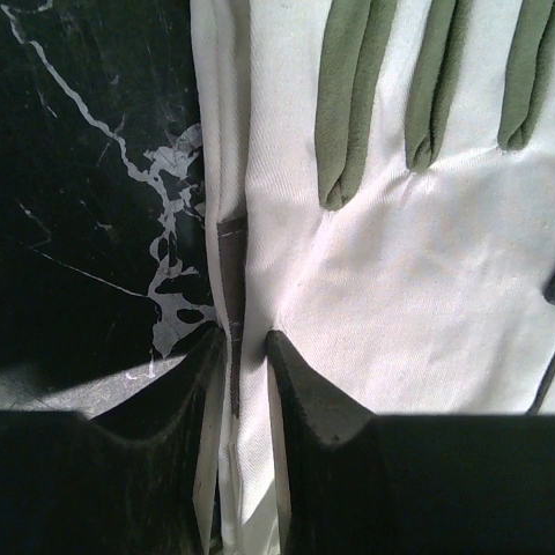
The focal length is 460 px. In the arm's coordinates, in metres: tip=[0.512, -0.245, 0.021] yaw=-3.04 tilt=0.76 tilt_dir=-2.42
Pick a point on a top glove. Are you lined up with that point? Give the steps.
Top glove: at (406, 266)
Going straight down, the gripper lands at: (244, 338)
Offset right in the picture ≈ 0.055 m
Offset up in the picture ≈ 0.018 m
Picture right, in the arm's axes = (cos(yaw), sin(yaw)) = (cos(-3.04), sin(-3.04)) = (-0.995, -0.101)
Picture up, in the arm's axes = (-sin(yaw), cos(yaw)) = (0.101, -0.995)
Move = offset right × picture right + offset up × picture up = 0.055 × (-0.995, -0.101) + 0.018 × (0.101, -0.995) = (-0.053, -0.023) m
Goal = tip + move = (0.512, -0.245) + (-0.053, -0.023) = (0.459, -0.268) m
Length of the move = √((-0.053)² + (-0.023)²) = 0.058 m
Lined up (within 0.02 m)? 0.058 ≥ 0.02, so no
